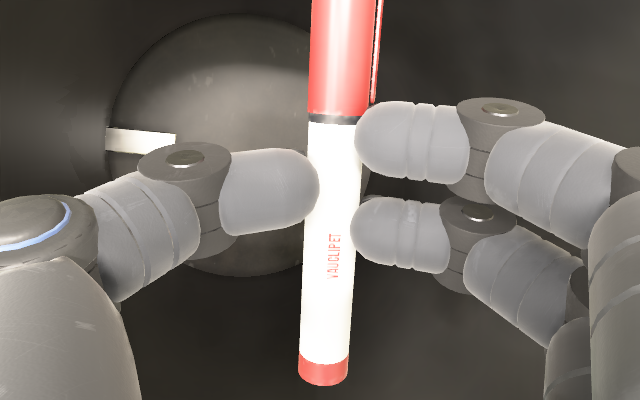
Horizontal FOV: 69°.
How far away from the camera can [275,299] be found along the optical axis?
378 millimetres

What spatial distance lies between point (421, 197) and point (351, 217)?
20.6 centimetres

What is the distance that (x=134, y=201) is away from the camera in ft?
0.345

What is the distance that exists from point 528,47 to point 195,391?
0.226 m

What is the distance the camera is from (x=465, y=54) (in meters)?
0.246

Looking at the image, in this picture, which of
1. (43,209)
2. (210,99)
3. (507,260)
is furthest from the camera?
(210,99)

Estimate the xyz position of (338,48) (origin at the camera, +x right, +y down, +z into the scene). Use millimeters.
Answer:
(5, -41, 126)

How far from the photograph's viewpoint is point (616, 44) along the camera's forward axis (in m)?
0.161

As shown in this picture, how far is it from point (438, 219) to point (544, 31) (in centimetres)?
10.8

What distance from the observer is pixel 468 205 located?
0.440 feet

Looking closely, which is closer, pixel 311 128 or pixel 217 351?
pixel 311 128

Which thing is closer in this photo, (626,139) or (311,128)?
(311,128)

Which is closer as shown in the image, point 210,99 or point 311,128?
point 311,128

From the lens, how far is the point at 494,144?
0.361ft

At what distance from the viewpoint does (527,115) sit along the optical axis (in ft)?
0.371

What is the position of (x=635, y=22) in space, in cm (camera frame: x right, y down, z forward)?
(10.2, -5.7, 15.0)

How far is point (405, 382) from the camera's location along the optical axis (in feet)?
0.768

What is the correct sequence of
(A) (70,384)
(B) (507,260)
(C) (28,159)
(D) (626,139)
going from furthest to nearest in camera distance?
(C) (28,159) > (D) (626,139) > (B) (507,260) > (A) (70,384)

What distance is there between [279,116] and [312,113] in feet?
0.945

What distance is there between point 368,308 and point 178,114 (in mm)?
228

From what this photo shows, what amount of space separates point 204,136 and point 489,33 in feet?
0.855

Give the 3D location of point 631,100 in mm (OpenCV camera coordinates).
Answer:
(110, -35, 165)

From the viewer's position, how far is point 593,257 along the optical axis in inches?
3.15
